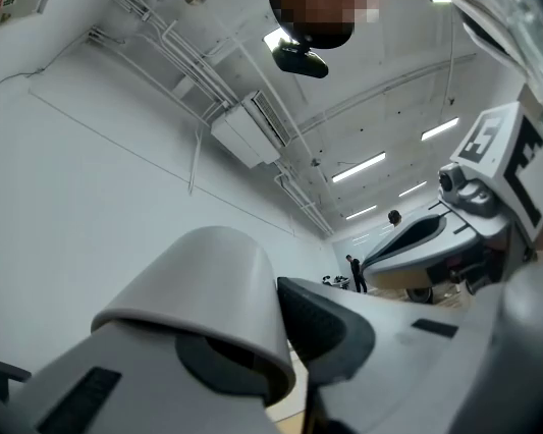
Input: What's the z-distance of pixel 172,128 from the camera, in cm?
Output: It's roughly 134.6cm from the lens.
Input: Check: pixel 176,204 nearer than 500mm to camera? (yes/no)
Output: no
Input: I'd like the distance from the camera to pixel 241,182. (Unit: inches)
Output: It's roughly 89.8in from the lens.
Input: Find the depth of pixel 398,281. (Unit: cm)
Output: About 10.4cm from the camera.
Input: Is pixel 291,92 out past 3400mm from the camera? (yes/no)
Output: no
